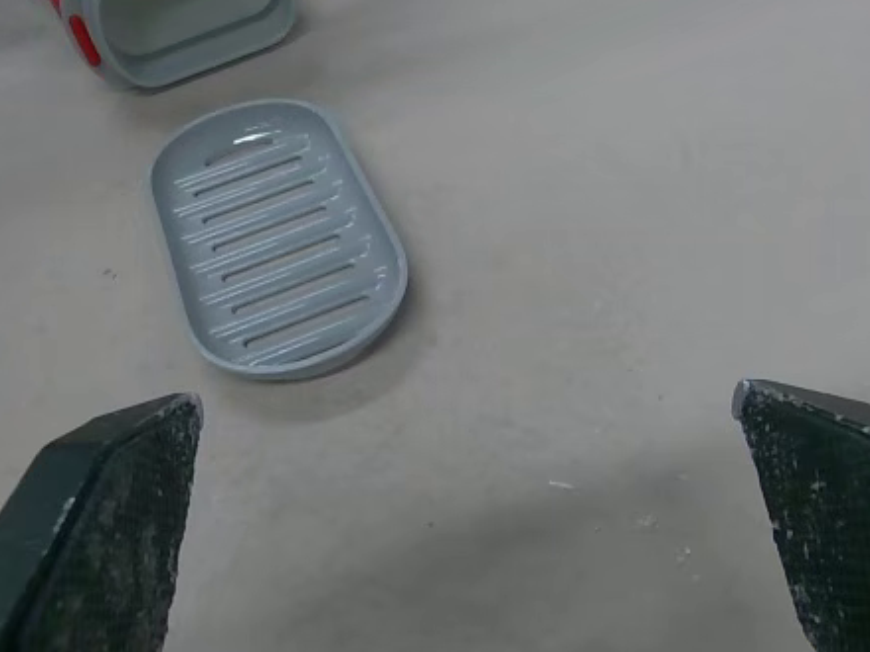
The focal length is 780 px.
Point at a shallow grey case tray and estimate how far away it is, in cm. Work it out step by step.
Location: (283, 247)
Edge pixels: (176, 271), (380, 208)
Size in the image = sqrt((380 - 176)^2 + (271 - 208)^2) = 214 px
Physical size ≈ 5.4 cm
Depth = focal length * physical size / size in the image = 780 * 5.4 / 214 = 19.7 cm
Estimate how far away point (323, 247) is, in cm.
19.4
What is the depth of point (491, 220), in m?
0.195
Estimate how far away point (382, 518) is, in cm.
15.1
